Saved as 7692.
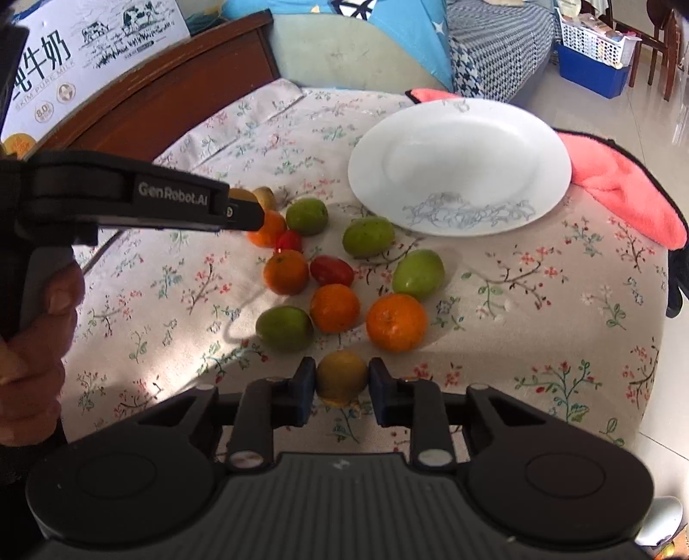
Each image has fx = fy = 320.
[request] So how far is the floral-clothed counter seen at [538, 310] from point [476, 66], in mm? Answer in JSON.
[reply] {"estimate_mm": 452}
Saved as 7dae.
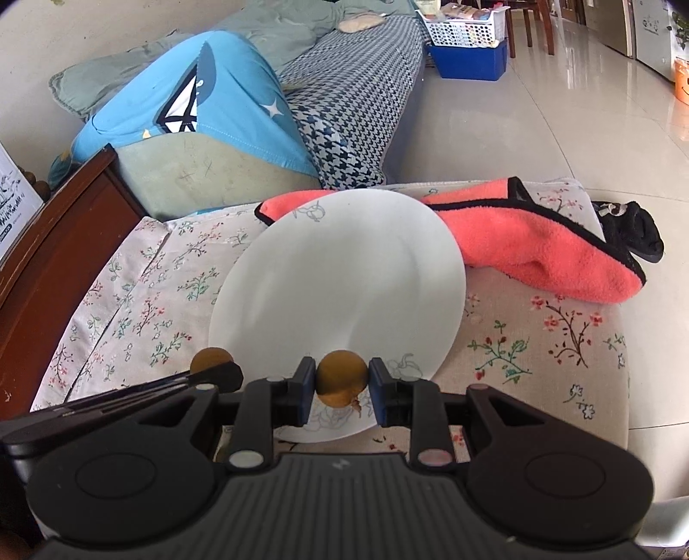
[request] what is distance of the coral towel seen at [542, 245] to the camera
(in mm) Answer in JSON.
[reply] {"estimate_mm": 169}
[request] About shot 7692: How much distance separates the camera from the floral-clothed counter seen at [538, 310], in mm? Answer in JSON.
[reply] {"estimate_mm": 175}
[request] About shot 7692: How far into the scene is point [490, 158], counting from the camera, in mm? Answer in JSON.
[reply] {"estimate_mm": 252}
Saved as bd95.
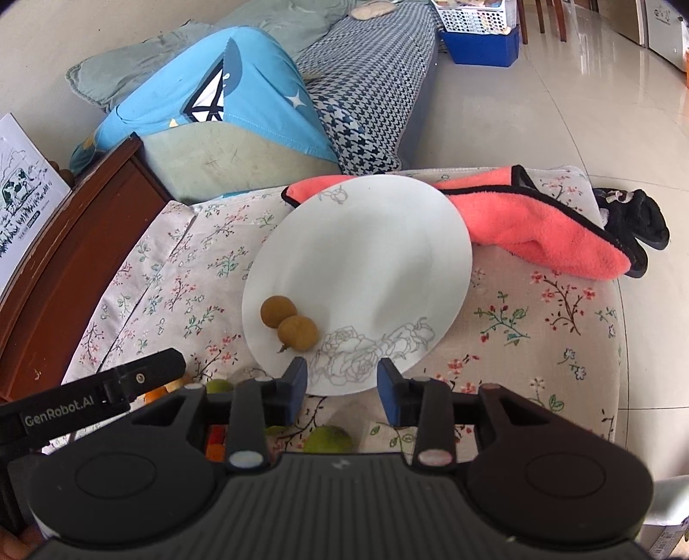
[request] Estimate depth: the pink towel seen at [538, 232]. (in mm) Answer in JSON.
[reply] {"estimate_mm": 194}
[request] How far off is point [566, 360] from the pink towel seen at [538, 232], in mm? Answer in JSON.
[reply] {"estimate_mm": 91}
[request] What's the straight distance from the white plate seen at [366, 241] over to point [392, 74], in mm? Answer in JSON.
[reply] {"estimate_mm": 619}
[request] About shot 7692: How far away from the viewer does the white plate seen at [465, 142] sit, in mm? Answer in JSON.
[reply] {"estimate_mm": 271}
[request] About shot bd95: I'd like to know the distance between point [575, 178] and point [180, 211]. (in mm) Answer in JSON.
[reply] {"estimate_mm": 552}
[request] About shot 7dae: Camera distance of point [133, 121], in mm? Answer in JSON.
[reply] {"estimate_mm": 328}
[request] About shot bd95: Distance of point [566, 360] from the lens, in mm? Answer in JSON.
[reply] {"estimate_mm": 170}
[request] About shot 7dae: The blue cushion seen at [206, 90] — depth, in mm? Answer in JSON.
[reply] {"estimate_mm": 284}
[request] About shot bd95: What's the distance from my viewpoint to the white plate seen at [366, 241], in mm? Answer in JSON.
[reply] {"estimate_mm": 277}
